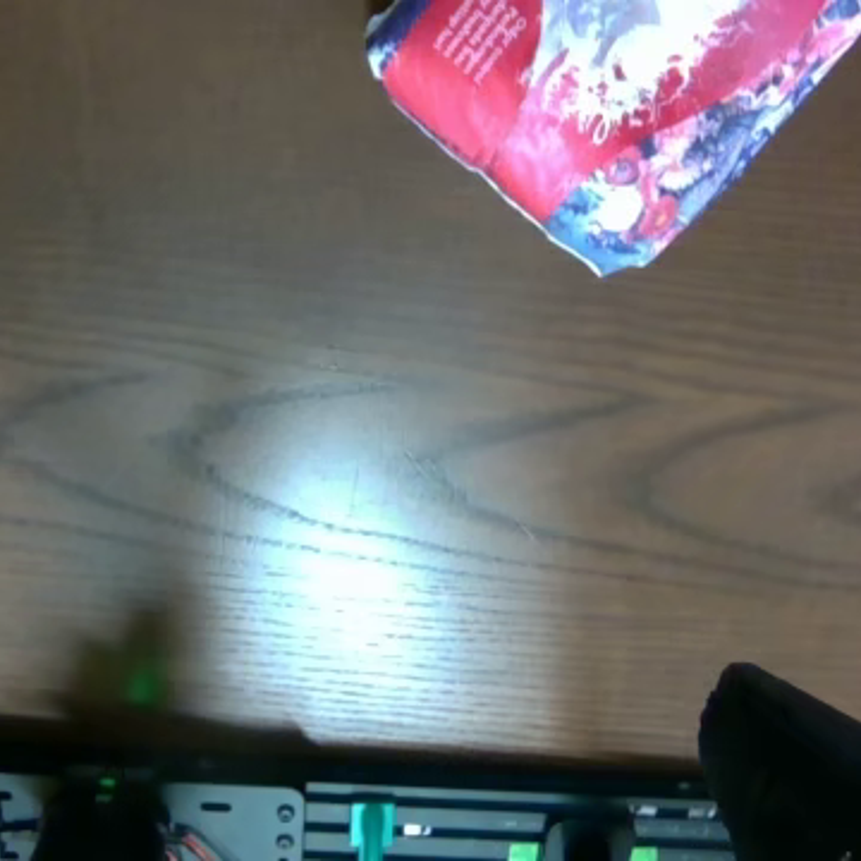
Input: Would a move to the left bring the gripper in line with the packet at column 611, row 104?
Output: No
Input: how far till the fingertips are even with the packet at column 611, row 104
Give it in inches.
Output: 7.8 inches
